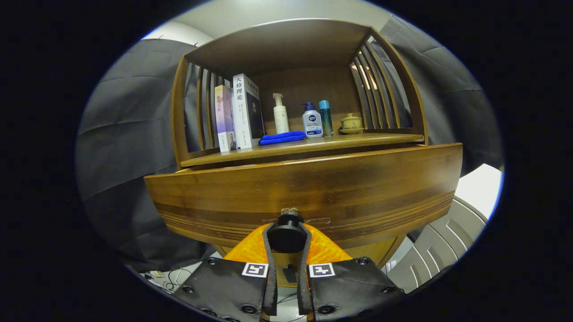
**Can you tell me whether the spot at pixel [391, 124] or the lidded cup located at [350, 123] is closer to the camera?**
spot at pixel [391, 124]

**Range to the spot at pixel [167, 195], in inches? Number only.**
7.3

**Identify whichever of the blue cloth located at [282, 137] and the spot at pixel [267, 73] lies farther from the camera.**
spot at pixel [267, 73]

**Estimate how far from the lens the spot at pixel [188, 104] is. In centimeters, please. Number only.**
72.1

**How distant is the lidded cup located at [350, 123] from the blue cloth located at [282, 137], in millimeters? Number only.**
232

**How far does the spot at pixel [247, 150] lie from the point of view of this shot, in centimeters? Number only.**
27.7

